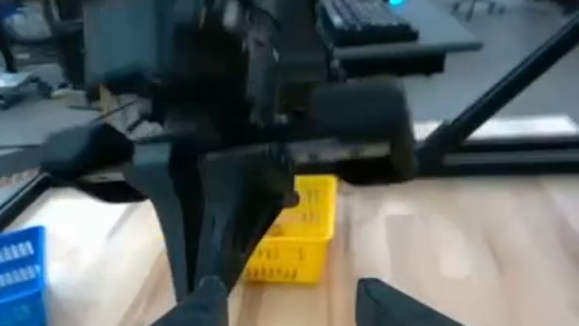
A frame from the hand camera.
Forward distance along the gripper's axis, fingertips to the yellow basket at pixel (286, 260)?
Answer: 28.4 centimetres.
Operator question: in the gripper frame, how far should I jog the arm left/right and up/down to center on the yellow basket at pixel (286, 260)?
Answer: 2.0 centimetres right, 12.6 centimetres down.
